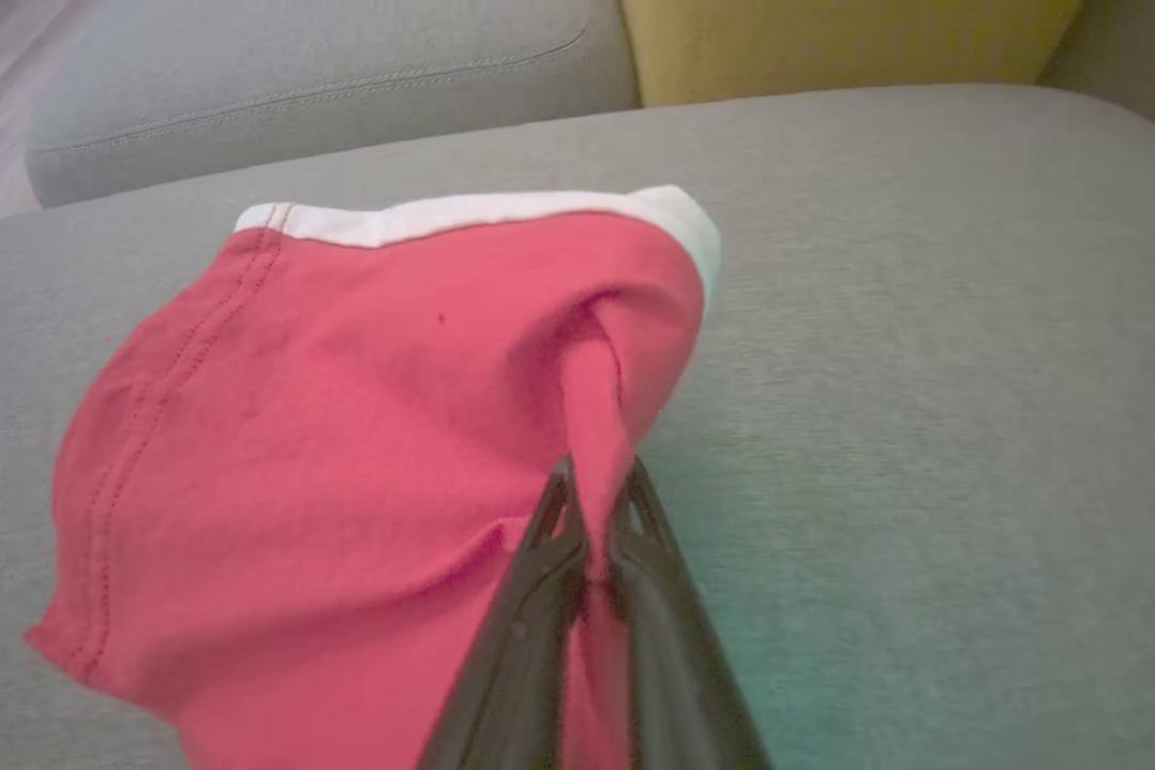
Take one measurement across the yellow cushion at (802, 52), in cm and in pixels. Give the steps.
Real size ~ 31.0 cm
Edge pixels: (634, 52), (1051, 52)
Apparent size = 1051 - 634 = 417 px
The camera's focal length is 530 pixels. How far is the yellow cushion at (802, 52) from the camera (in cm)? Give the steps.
Depth = focal length * real size / apparent size = 530 * 31.0 / 417 = 39.4 cm
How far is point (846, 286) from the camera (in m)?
0.21
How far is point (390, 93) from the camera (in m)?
0.42
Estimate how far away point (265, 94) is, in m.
0.42
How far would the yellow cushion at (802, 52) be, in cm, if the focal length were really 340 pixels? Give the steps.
Depth = focal length * real size / apparent size = 340 * 31.0 / 417 = 25.3 cm
